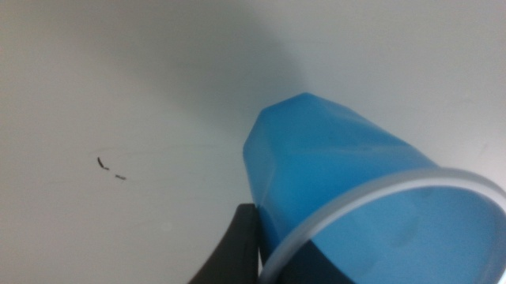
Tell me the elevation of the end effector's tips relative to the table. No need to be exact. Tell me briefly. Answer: I'd estimate 6 cm.
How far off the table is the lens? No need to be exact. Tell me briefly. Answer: It's 15 cm up.
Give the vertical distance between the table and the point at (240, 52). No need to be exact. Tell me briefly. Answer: Its height is 0 cm.
